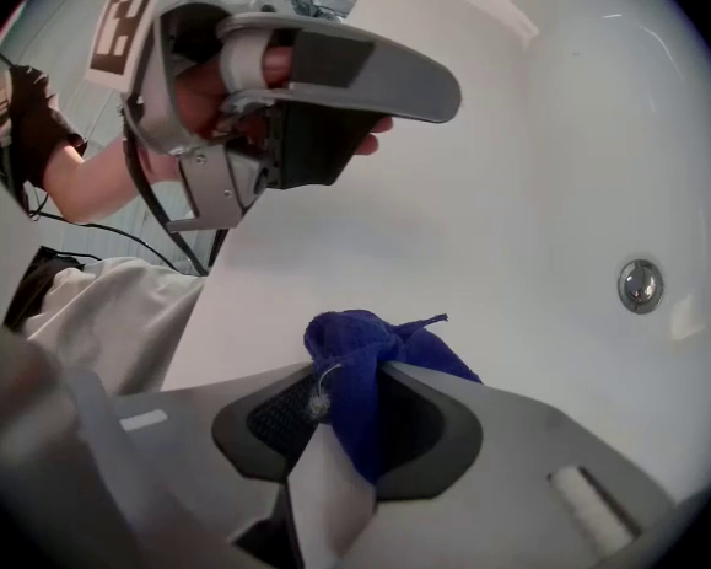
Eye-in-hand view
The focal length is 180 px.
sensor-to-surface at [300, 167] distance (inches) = 4
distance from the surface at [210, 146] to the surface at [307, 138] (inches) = 2
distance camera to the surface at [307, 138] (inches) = 4
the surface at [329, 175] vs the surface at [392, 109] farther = surface at [329, 175]
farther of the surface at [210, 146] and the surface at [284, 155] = surface at [284, 155]
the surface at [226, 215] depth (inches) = 4
